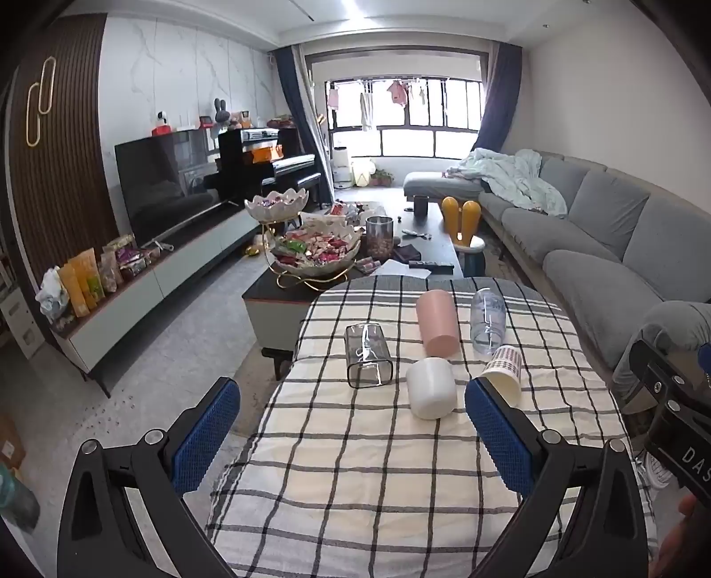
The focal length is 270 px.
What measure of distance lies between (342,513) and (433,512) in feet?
0.339

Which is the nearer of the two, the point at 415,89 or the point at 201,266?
the point at 201,266

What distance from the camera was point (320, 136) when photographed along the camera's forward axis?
316.1 centimetres

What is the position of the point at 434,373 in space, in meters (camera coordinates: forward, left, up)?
(0.342, -0.108, -0.095)

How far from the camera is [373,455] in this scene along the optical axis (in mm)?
306

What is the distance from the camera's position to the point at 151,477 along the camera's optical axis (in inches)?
1.76

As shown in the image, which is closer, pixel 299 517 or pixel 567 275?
pixel 299 517

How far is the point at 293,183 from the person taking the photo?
2.569 m

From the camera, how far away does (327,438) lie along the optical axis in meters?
0.331

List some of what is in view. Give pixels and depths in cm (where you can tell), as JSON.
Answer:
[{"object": "tiered snack bowl", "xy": [310, 248], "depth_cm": 84.5}, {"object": "checked paper cup", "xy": [502, 371], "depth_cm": 31.7}, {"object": "white cup", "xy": [432, 388], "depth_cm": 32.9}, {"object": "clear square glass", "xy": [368, 355]}, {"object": "TV cabinet", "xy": [133, 284], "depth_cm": 108.5}, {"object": "dark coffee table", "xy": [439, 248], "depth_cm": 105.4}]

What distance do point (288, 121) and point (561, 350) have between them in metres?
3.678

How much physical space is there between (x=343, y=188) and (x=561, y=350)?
461.7 cm

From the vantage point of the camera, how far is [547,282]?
3.519 feet

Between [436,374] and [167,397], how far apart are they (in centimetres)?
116.8

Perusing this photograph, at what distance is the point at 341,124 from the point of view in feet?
12.920

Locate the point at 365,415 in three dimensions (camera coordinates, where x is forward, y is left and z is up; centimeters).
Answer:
(36.0, -1.9, -15.9)

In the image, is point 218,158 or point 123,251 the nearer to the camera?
point 123,251

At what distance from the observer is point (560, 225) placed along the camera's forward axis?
51.75 inches
